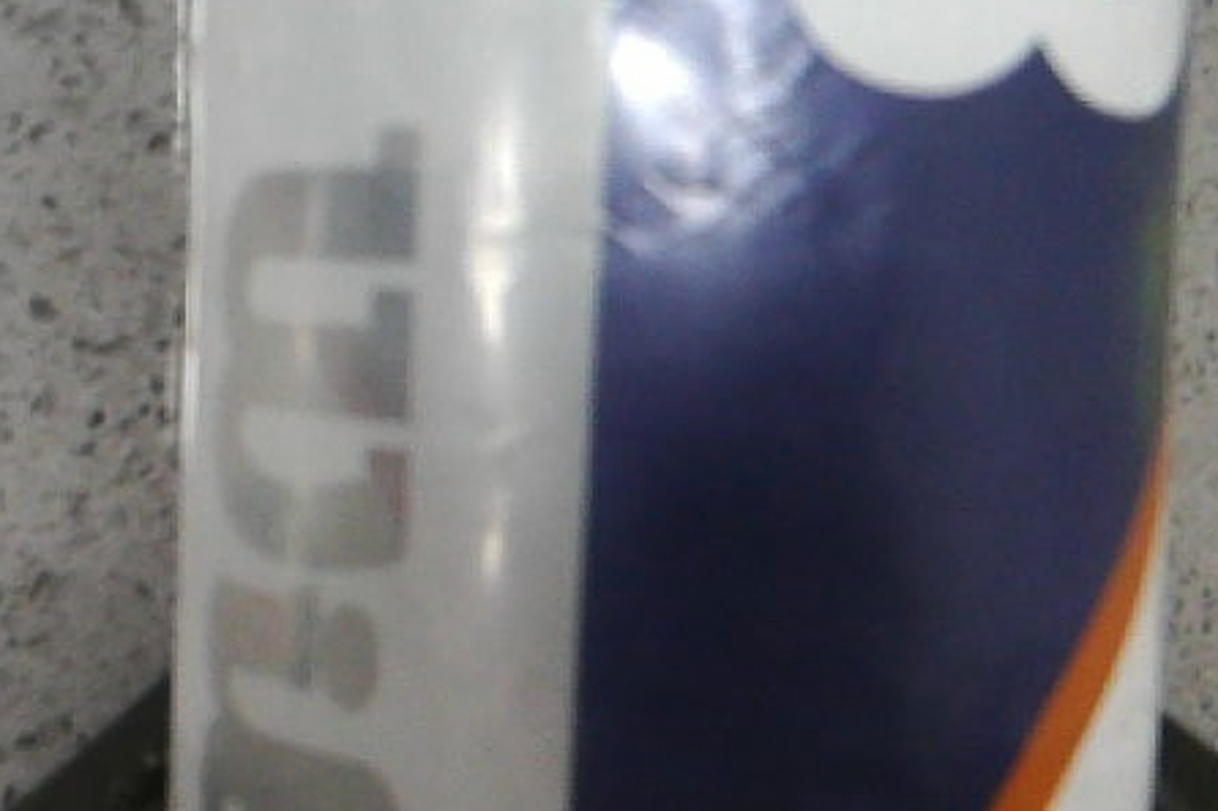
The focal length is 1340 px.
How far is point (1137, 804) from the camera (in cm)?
8.0
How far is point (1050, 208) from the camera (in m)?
0.076
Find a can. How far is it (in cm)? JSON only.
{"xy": [684, 116], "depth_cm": 7.1}
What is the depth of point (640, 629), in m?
0.072
